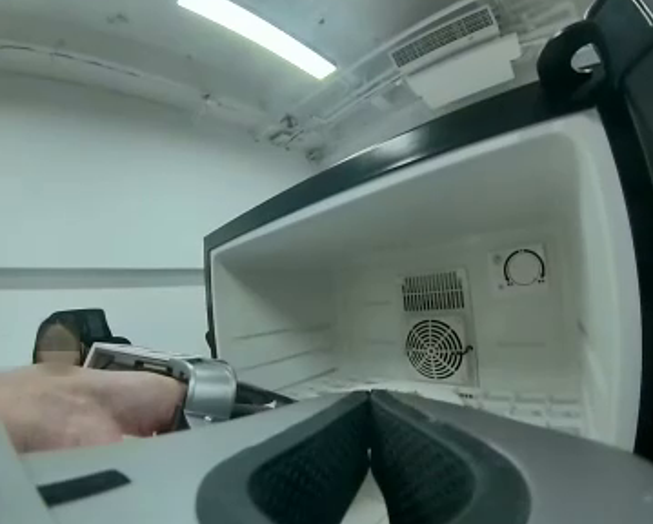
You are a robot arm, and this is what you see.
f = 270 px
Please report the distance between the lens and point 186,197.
8.1 feet

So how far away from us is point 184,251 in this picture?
7.9 feet

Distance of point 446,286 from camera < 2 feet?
Yes

